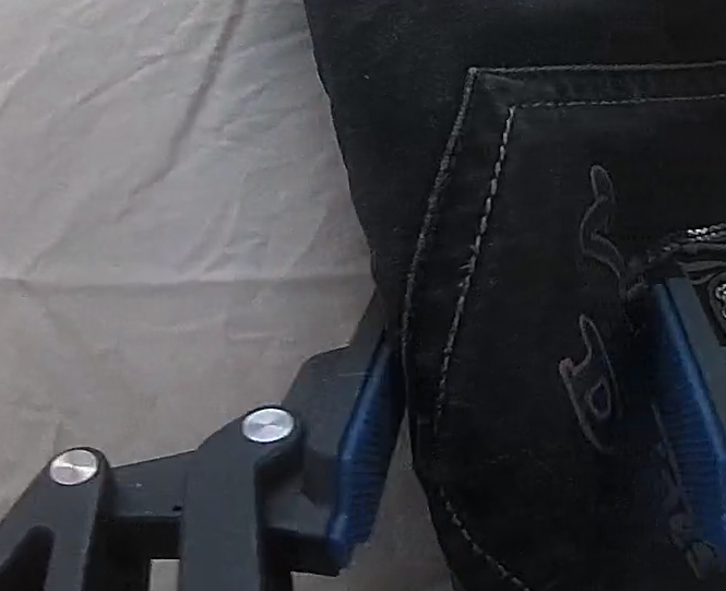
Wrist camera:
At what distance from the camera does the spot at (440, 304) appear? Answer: That's 10.8 centimeters.
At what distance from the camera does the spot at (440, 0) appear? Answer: That's 12.5 centimeters.
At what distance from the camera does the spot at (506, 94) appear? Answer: That's 12.0 centimeters.
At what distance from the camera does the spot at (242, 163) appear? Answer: That's 13.2 centimeters.
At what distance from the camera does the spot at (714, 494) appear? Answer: That's 7.0 centimeters.
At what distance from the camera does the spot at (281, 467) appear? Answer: That's 7.8 centimeters.
